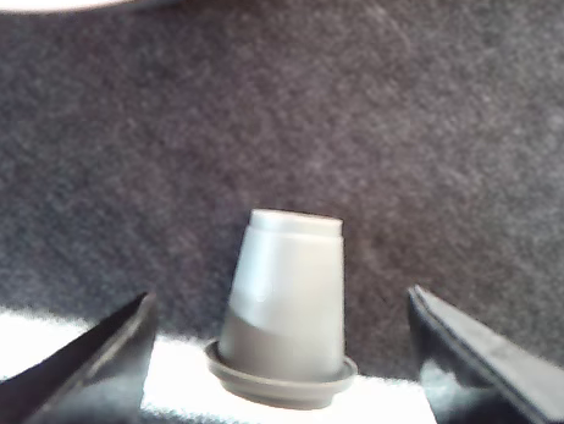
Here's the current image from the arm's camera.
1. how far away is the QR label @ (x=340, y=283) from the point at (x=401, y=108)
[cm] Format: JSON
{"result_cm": null}
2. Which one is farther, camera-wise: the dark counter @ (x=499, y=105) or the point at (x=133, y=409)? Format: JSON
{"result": "dark counter @ (x=499, y=105)"}
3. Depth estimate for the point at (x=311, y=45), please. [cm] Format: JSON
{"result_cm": 13.4}
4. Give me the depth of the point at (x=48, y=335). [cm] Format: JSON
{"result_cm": 14.7}
